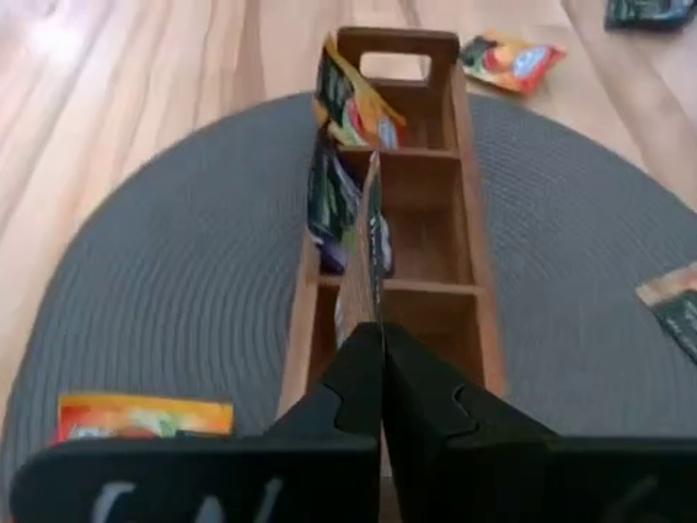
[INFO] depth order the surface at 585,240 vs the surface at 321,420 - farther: The surface at 585,240.
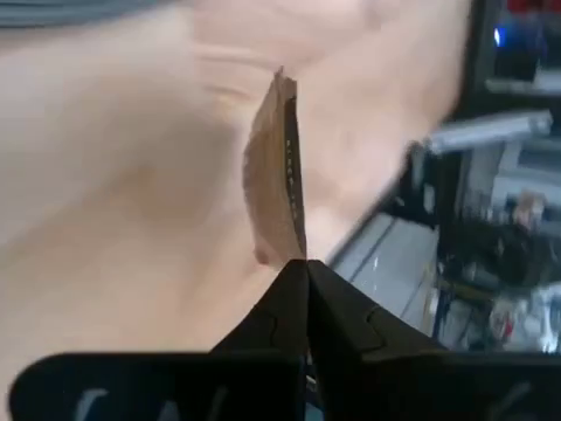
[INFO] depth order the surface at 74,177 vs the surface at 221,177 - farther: The surface at 221,177.
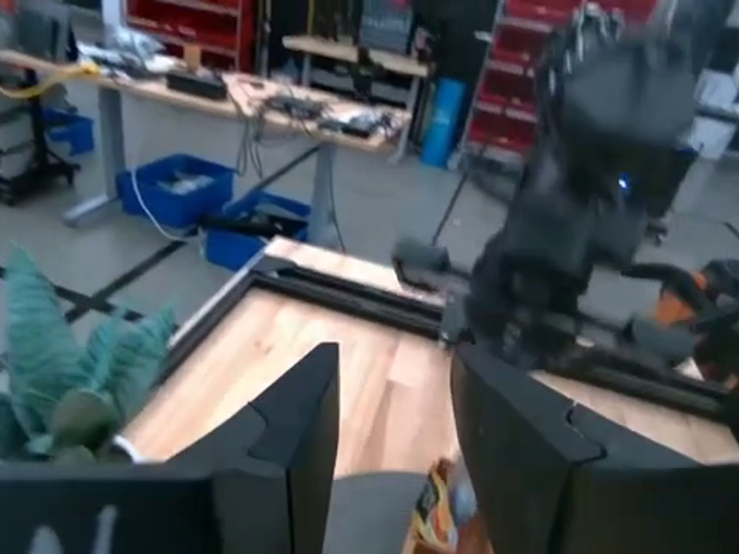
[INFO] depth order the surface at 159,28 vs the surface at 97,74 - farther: The surface at 159,28.
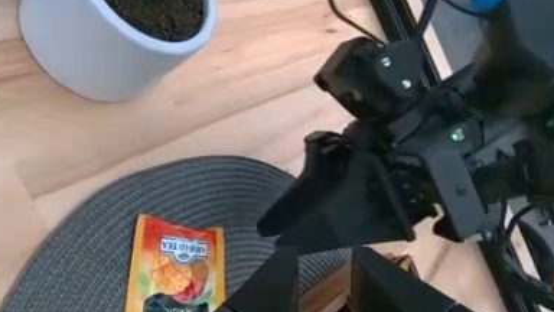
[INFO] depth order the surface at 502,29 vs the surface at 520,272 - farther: The surface at 520,272.
